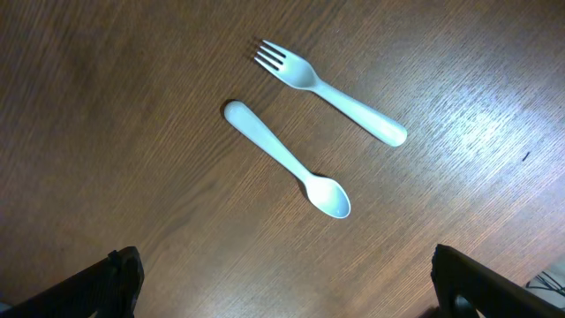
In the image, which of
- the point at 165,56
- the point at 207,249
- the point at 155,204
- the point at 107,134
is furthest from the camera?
the point at 207,249

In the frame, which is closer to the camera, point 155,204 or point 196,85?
point 196,85

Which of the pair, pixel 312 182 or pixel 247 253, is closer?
pixel 312 182

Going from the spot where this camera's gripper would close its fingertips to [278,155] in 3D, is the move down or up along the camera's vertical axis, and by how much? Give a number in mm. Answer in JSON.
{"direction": "up", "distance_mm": 37}

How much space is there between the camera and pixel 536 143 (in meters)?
0.28

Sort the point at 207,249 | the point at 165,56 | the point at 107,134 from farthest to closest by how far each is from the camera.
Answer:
1. the point at 207,249
2. the point at 107,134
3. the point at 165,56

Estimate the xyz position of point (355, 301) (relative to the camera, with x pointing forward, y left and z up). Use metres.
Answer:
(0.353, -0.093, -0.178)

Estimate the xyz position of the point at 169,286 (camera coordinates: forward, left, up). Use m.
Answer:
(0.339, 0.131, -0.153)

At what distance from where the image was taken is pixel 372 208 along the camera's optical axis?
1.005ft

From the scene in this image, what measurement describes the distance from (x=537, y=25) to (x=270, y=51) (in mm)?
232

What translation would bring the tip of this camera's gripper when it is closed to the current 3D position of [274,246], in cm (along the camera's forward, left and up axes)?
(22.7, 0.5, -6.5)

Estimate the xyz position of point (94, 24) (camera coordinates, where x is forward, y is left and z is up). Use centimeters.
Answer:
(24.1, 15.8, 11.3)

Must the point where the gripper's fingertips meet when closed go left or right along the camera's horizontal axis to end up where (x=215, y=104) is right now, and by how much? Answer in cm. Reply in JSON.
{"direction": "left", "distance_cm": 5.9}

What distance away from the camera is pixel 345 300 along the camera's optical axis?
352mm

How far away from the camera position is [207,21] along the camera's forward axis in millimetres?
241

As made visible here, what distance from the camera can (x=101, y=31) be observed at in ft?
0.80

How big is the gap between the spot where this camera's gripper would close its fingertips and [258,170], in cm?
19.6

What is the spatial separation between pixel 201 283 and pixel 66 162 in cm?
19.5

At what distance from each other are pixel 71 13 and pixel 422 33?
29.9 centimetres

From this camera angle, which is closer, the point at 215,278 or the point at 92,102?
the point at 92,102

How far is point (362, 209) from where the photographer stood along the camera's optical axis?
1.007 feet

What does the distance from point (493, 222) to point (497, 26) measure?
205 millimetres

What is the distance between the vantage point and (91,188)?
0.961ft

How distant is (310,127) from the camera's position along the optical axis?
0.27 m

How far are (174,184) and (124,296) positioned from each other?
0.711 feet

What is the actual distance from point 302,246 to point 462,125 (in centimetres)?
20.6

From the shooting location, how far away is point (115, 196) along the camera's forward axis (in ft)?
0.97
